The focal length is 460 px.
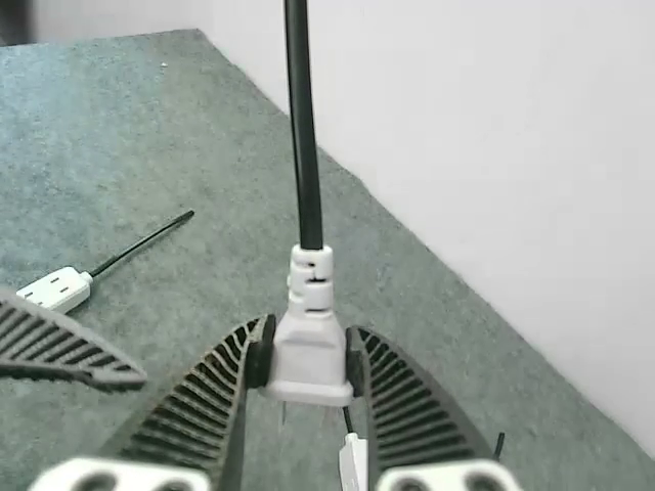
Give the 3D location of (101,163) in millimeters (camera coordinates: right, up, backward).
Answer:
(-256, 90, -503)

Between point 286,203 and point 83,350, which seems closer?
point 83,350

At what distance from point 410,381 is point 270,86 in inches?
25.42

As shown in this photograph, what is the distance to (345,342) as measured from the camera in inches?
4.75

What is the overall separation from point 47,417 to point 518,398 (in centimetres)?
42.2

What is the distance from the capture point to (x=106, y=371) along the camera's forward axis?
0.129 meters

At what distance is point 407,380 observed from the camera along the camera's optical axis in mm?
100

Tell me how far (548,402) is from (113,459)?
0.506m

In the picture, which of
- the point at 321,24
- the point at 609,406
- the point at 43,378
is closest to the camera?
the point at 43,378

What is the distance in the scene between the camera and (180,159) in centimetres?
54.6

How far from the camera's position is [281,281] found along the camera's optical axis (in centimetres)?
47.6

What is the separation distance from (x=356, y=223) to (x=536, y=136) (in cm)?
22.3

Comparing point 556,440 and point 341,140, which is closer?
point 556,440

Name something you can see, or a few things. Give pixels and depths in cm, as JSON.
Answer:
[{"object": "white two-prong plug", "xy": [307, 358], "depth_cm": 11.6}, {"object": "socket", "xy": [52, 289], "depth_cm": 37.4}]

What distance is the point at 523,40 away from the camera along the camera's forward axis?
425 millimetres

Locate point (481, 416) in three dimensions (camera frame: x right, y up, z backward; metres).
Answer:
(0.139, -0.166, -0.449)

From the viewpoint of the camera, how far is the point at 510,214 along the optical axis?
0.498 m

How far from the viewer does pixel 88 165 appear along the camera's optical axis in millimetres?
495
